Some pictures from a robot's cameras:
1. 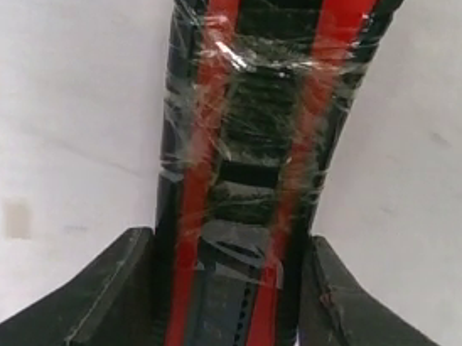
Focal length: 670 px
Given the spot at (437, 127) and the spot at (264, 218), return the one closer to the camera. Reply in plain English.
Pretty sure it's the spot at (264, 218).
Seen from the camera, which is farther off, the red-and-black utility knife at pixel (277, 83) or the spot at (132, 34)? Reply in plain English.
It would be the spot at (132, 34).
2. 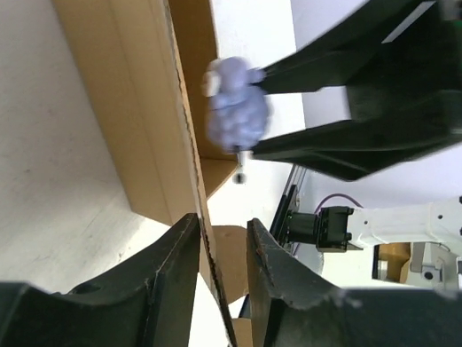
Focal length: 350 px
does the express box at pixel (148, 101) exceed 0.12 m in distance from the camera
Yes.
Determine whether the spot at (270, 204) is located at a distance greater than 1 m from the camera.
No.
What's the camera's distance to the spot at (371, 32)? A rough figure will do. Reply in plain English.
I'd estimate 0.20 m.
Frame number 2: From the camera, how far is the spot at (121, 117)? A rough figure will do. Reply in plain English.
Roughly 0.22 m from the viewpoint.
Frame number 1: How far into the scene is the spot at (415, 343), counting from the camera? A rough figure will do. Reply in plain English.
0.09 m.
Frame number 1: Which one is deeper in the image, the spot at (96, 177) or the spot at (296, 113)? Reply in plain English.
The spot at (96, 177) is the more distant one.
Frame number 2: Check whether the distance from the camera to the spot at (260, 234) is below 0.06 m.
No.
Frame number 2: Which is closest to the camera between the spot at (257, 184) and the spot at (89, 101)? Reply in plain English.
The spot at (89, 101) is the nearer one.
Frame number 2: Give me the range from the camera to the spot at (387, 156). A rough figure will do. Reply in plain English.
I'd say 0.21 m.
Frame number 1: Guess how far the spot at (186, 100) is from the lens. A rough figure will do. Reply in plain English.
Maybe 0.12 m.
